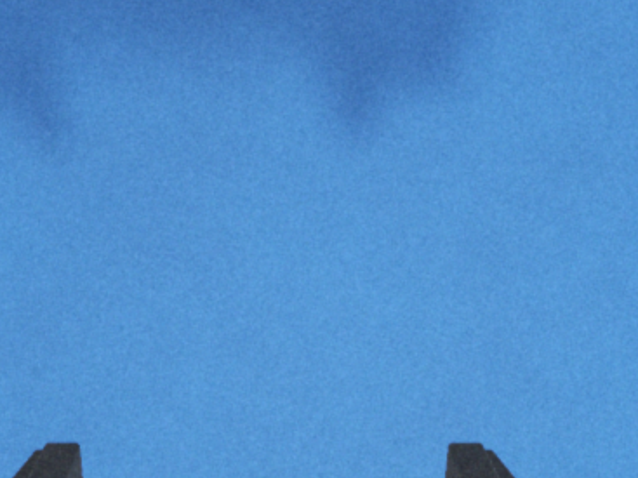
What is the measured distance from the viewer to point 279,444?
0.691 feet

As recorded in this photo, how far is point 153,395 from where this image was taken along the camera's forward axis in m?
0.202

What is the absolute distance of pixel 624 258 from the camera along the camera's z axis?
0.203 m

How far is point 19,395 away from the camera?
7.81 inches

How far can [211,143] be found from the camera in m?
0.183

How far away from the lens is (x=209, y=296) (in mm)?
195

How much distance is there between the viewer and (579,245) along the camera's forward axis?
20.0 cm

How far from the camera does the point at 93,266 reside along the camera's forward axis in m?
0.189

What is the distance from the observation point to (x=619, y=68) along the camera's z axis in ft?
0.614
